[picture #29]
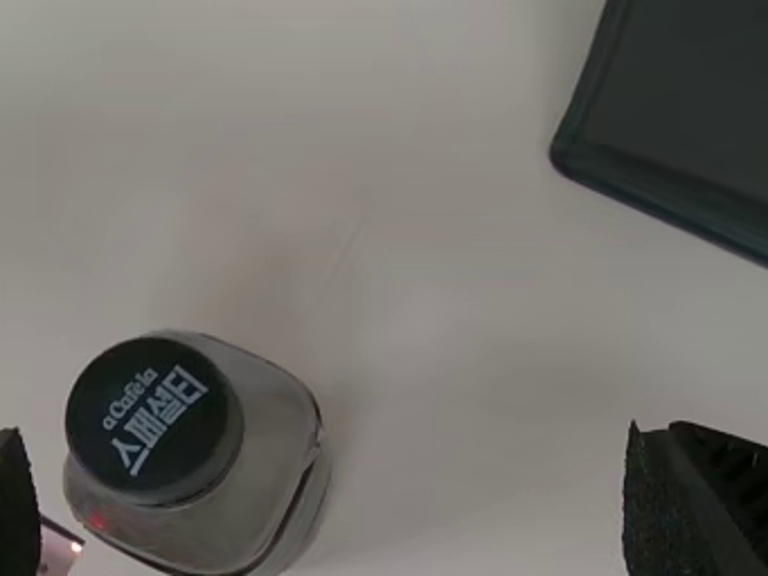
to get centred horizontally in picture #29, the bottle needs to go right.
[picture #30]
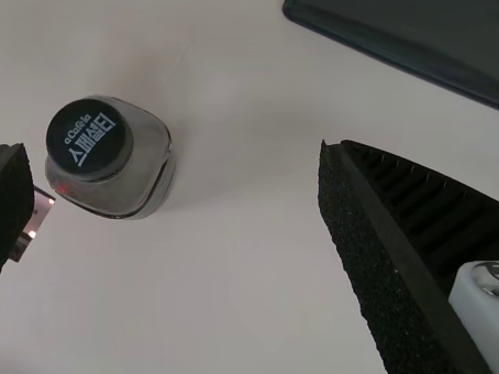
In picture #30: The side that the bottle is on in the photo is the left.
